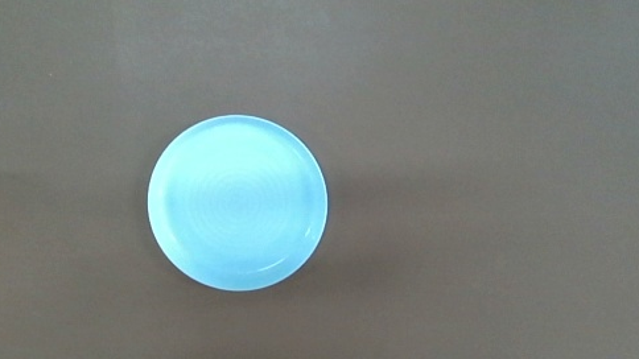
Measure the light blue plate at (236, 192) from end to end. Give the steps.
Real size: about 18.4 cm
Edge pixels: (148, 202), (326, 202)
Size in the image = 326 - 148 = 178 px
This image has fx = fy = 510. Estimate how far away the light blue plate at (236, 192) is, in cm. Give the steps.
Distance = focal length * real size / size in the image = 510 * 18.4 / 178 = 52.7 cm
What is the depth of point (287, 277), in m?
0.565
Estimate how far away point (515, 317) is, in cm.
58.5
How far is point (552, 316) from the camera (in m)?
0.585
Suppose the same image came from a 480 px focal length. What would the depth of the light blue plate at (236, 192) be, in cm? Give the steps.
Distance = focal length * real size / size in the image = 480 * 18.4 / 178 = 49.6 cm
